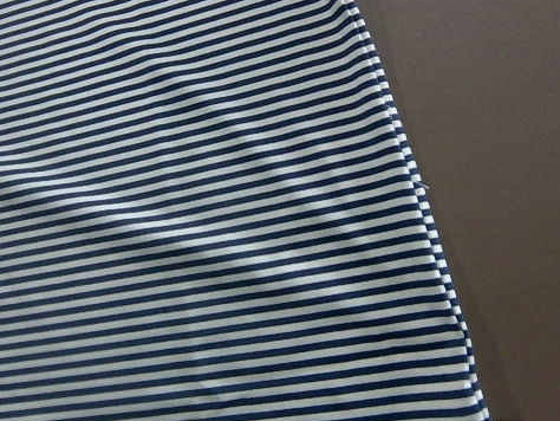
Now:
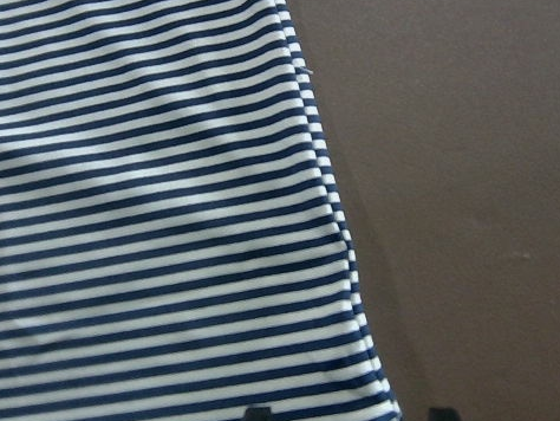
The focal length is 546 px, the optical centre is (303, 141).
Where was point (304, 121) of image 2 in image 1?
[424, 229]
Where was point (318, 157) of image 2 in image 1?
[437, 260]
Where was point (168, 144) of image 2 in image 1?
[312, 243]
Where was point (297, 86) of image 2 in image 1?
[416, 200]
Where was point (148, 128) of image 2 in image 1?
[295, 230]
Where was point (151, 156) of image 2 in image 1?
[299, 253]
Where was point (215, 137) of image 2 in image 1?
[350, 239]
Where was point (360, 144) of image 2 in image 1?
[470, 246]
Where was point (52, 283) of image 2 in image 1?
[228, 353]
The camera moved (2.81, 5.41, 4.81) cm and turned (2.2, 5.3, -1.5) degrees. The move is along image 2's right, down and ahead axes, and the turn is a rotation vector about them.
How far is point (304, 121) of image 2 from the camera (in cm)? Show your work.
Same point in image 1: (424, 229)
Lens distortion: small
With the camera's turn undone = (424, 229) rotated by (-2.2, -5.3, 1.5) degrees = (370, 252)
Parallax in y = 252 - 121 = 131 px
Pixels from centre = 252 - 141 = 111 px
Depth = (focal length * move down - pixels from centre * move ahead) / parallax = (546 * 5.41 - 111 * 4.81) / 131 = (2953.86 - 533.91) / 131 = 2419.95 / 131 = 18.5 cm
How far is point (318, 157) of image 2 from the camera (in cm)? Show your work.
Same point in image 1: (437, 260)
Lens distortion: small
With the camera's turn undone = (437, 260) rotated by (-2.2, -5.3, 1.5) degrees = (382, 283)
Parallax in y = 283 - 157 = 126 px
Pixels from centre = 283 - 141 = 142 px
Depth = (focal length * move down - pixels from centre * move ahead) / parallax = (546 * 5.41 - 142 * 4.81) / 126 = (2953.86 - 683.02) / 126 = 2270.84 / 126 = 18.0 cm
